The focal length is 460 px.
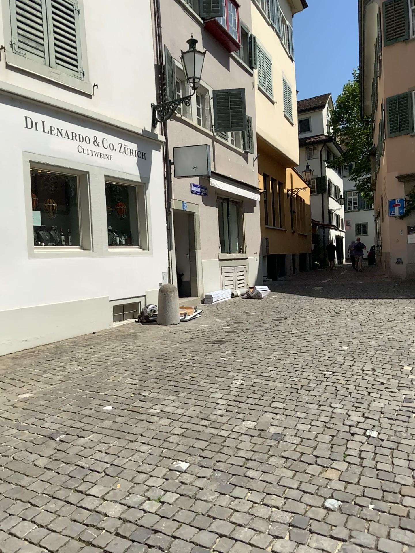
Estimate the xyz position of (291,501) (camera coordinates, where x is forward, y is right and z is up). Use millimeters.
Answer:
(2502, 453, -1229)

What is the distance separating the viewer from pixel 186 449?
3.13m

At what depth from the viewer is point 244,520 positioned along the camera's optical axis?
2.35 m

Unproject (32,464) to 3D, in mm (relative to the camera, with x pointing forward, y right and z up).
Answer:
(2986, -1140, -1229)

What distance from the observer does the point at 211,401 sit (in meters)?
4.10

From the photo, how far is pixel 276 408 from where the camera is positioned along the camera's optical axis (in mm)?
3857

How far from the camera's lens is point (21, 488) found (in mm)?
2707

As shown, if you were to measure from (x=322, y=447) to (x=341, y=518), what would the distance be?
779 mm

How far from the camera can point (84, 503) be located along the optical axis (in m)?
2.52

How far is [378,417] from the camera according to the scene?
363 centimetres

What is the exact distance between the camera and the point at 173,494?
2.58 metres

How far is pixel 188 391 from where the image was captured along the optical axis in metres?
4.45

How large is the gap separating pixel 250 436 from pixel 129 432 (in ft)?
2.97

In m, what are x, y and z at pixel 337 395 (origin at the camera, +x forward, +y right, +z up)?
(4.13, 1.16, -1.08)
